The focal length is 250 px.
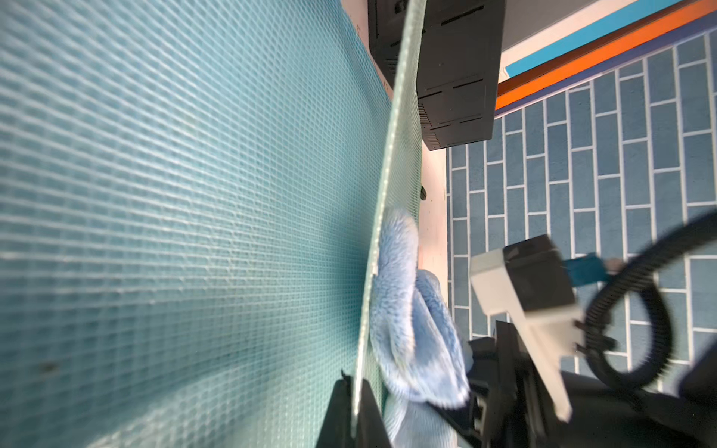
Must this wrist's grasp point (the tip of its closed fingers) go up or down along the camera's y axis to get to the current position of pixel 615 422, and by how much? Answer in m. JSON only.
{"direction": "down", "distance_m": 0.046}

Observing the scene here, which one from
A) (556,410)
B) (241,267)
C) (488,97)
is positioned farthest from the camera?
(488,97)

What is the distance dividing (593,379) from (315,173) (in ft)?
0.696

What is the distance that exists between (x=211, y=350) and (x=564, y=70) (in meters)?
0.359

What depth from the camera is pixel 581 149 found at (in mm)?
541

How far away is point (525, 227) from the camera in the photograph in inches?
23.13

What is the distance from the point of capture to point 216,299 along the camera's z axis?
74mm

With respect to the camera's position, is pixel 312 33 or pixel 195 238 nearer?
pixel 195 238

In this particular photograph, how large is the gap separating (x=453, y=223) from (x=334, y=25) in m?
0.604

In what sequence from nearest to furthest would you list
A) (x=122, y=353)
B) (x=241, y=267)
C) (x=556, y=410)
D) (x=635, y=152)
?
(x=122, y=353), (x=241, y=267), (x=556, y=410), (x=635, y=152)

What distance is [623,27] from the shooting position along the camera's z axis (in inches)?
8.02

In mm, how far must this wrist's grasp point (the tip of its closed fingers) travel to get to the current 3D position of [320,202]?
71

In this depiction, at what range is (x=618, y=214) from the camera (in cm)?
51.0

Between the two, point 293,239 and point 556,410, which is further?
point 556,410

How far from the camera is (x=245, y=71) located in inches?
3.19

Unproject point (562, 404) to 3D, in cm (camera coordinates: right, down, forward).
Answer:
(11.5, 8.5, 13.6)

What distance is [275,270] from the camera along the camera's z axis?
9.4 centimetres

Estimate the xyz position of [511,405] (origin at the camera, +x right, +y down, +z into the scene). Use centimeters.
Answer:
(10.0, 9.8, 15.6)

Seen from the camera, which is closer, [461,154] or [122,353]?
[122,353]

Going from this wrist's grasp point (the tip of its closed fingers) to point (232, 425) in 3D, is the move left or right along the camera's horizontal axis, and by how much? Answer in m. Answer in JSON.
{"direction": "left", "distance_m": 0.038}

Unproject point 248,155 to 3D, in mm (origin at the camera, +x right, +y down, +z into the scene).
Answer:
(-34, -25, 82)

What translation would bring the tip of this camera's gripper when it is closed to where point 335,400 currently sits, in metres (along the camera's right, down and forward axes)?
(-0.005, -0.003, -0.017)

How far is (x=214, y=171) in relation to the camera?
0.072 meters

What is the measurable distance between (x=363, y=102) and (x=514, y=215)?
1.876 ft

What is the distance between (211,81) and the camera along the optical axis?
0.071 metres

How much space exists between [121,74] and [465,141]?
1.296ft

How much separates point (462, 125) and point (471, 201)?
37.3cm
